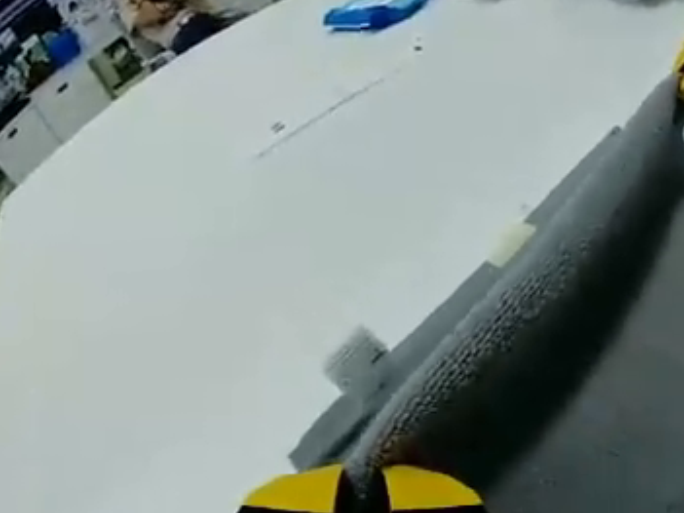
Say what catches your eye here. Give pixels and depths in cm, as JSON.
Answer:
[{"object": "grey towel", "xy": [587, 330], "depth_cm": 17.3}, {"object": "worktop", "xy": [197, 252], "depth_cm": 32.8}, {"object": "blue packet", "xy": [377, 4], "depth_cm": 53.6}]

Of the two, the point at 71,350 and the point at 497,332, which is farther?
the point at 71,350

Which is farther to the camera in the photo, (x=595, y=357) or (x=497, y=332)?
(x=595, y=357)

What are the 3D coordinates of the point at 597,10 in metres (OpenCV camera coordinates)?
(0.363, -0.370, 0.441)

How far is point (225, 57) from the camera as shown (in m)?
0.667

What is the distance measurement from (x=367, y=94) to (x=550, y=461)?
373mm

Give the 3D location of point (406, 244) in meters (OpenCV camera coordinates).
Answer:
(0.041, -0.008, 0.265)

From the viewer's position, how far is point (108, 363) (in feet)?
0.930

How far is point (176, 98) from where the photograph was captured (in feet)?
1.994

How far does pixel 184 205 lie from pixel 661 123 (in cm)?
39.2

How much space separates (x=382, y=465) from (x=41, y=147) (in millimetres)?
2688

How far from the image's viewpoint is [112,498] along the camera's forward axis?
0.682 ft

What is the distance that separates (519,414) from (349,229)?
0.172m

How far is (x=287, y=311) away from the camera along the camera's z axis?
0.856ft

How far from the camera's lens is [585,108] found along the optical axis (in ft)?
0.997

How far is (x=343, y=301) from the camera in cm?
25.2

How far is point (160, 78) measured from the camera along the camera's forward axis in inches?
28.98

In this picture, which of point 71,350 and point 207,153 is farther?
point 207,153
